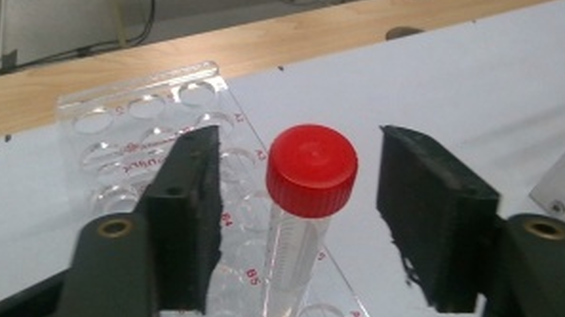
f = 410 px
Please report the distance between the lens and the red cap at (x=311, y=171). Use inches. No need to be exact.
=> 4in
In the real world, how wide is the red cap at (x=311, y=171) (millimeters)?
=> 20mm
